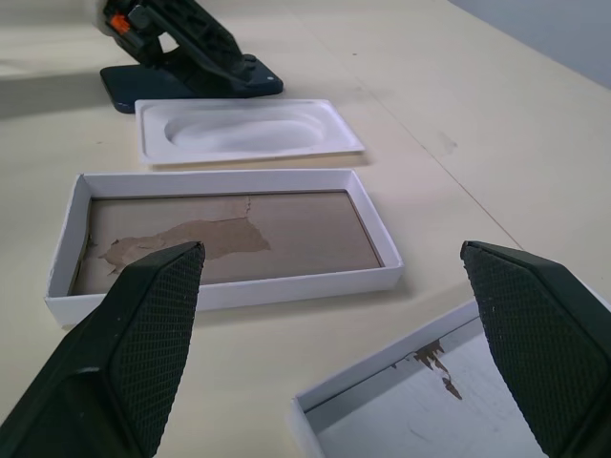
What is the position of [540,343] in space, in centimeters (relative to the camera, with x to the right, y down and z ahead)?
(4.5, 2.2, 7.0)

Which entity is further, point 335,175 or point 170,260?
point 335,175

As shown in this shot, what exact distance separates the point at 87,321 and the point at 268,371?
0.409ft

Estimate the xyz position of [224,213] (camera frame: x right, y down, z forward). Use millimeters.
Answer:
(-49, -10, 246)

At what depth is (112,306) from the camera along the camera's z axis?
66 millimetres

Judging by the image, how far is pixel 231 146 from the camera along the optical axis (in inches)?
11.99

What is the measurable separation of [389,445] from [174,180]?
0.624 feet

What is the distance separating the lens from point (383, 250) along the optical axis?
0.765ft

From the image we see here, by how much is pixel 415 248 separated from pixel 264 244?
10.0 cm

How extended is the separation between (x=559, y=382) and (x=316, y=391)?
0.369 feet

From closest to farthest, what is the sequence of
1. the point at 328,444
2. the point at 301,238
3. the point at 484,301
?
1. the point at 484,301
2. the point at 328,444
3. the point at 301,238

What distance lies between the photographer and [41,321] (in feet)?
0.582

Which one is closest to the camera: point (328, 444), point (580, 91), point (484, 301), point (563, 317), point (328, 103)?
point (563, 317)

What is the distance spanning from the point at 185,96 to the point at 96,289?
0.688 ft

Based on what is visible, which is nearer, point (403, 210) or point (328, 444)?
point (328, 444)

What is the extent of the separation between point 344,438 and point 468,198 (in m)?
0.213

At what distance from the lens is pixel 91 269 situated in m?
0.200

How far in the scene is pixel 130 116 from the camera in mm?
314

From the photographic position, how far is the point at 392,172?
12.24 inches

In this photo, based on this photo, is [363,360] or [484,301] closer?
[484,301]

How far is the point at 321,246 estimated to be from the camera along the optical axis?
0.238 m

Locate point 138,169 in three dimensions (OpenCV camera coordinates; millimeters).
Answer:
(-115, -42, 268)

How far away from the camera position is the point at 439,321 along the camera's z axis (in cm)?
19.3
